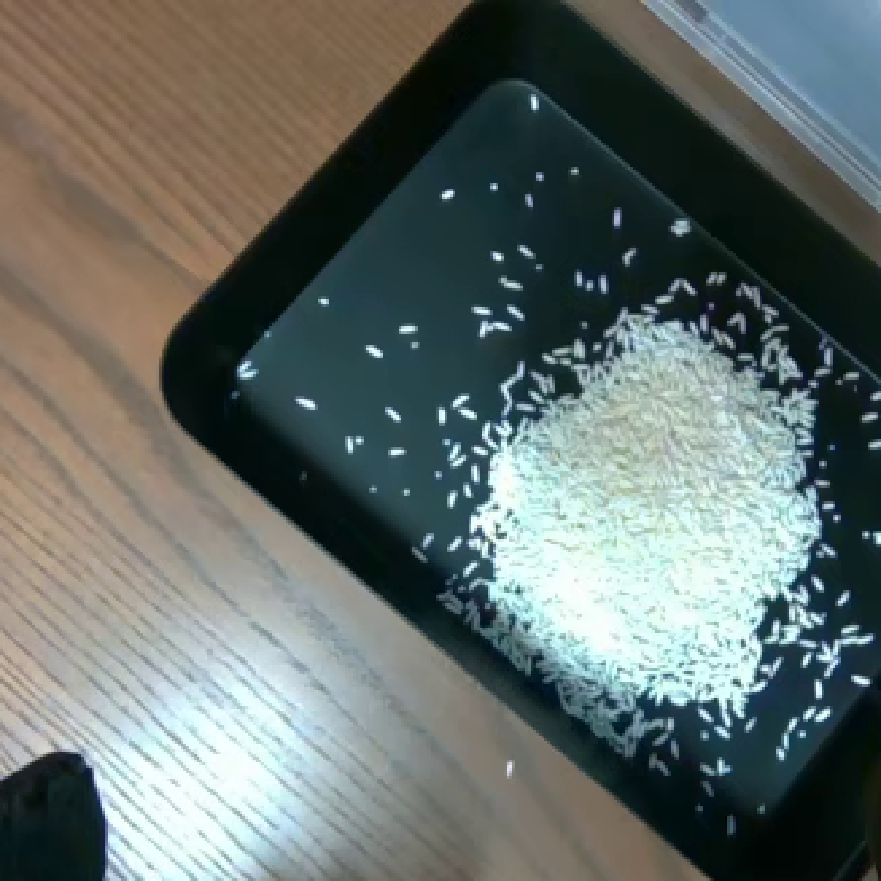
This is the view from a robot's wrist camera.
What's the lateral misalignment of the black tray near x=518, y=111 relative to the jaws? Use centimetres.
Around 1.4 cm to the right.
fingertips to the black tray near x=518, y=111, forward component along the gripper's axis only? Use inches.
I'd say 11.0 in.
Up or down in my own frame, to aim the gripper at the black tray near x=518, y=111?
Move the gripper up.
